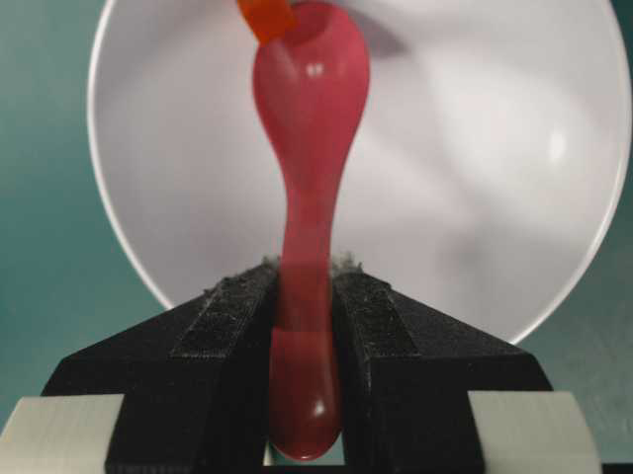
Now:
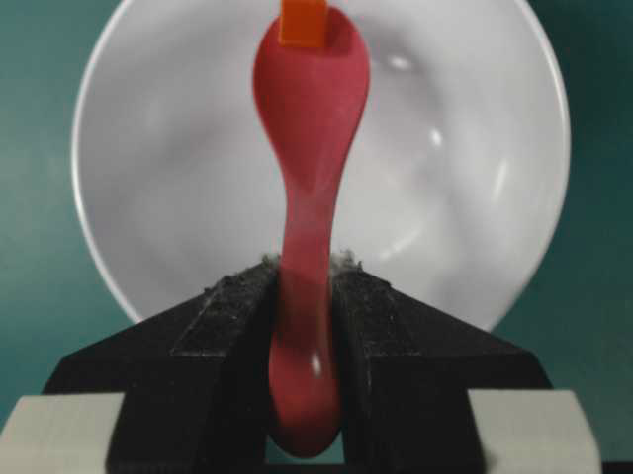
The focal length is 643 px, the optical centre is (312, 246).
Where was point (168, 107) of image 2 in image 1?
[186, 67]
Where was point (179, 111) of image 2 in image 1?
[198, 68]
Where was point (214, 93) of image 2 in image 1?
[235, 43]
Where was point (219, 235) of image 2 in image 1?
[247, 196]
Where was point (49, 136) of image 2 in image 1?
[62, 63]
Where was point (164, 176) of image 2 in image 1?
[187, 139]
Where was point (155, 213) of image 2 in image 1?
[180, 181]
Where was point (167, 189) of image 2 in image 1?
[191, 152]
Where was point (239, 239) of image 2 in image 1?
[268, 198]
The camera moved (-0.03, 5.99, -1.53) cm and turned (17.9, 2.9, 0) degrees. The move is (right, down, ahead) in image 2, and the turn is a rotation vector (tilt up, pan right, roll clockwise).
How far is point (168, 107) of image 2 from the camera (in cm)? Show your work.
Match in image 1: (186, 67)
Lens distortion: small
Without the rotation = (186, 67) rotated by (-17.9, -2.9, 0) degrees = (157, 272)
Parallax in y = 272 - 107 = 165 px
Pixels from centre = 272 - 246 = 26 px
Depth = (focal length × move down - pixels from centre × move ahead) / parallax = (643 × 5.99 - 26 × (-1.53)) / 165 = (3851.57 - (-39.78)) / 165 = 3891.35 / 165 = 23.6 cm
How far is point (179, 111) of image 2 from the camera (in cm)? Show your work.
Match in image 1: (198, 68)
Lens distortion: small
Without the rotation = (198, 68) rotated by (-17.9, -2.9, 0) degrees = (169, 273)
Parallax in y = 273 - 111 = 162 px
Pixels from centre = 273 - 246 = 27 px
Depth = (focal length × move down - pixels from centre × move ahead) / parallax = (643 × 5.99 - 27 × (-1.53)) / 162 = (3851.57 - (-41.31)) / 162 = 3892.88 / 162 = 24.0 cm
